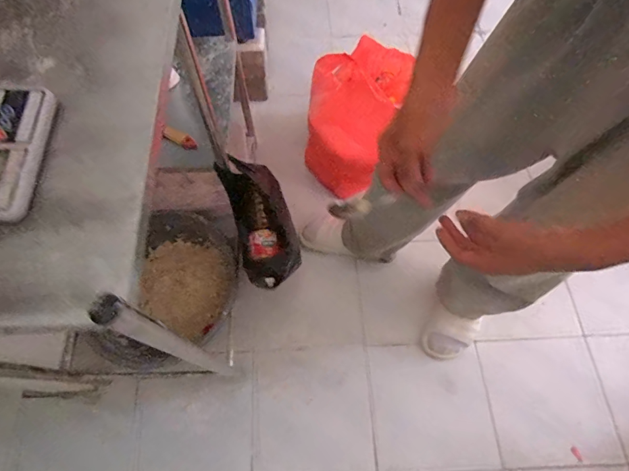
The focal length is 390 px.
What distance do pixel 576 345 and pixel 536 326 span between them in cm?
11.0

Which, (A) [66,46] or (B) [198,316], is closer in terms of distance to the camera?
(A) [66,46]

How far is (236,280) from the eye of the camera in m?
1.070

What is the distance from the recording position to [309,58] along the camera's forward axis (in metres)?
1.899

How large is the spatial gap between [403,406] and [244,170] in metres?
0.730

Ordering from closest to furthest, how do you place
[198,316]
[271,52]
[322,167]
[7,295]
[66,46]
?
[7,295]
[66,46]
[198,316]
[322,167]
[271,52]

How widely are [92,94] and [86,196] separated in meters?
0.150

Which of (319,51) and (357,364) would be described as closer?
(357,364)

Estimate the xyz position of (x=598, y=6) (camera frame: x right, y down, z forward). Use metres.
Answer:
(0.329, -0.266, 0.460)

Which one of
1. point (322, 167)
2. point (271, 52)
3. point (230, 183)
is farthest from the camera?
point (271, 52)

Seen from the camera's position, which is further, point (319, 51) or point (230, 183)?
point (319, 51)

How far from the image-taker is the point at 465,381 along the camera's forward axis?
1.068 m

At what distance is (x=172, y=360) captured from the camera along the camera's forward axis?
0.974 meters

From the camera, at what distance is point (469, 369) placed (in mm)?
1081

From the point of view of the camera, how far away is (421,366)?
3.509 feet

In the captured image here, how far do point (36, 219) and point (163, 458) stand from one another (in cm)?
83.2

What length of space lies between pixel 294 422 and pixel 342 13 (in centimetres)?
179.6

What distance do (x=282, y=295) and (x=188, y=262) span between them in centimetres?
27.7

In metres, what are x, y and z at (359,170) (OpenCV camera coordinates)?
(0.138, -0.205, 1.227)

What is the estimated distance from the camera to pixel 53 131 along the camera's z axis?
38.1cm

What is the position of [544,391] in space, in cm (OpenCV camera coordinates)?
(61.2, 41.5, 106.7)

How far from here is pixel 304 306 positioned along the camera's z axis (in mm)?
1119

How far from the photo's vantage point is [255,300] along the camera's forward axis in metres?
1.089
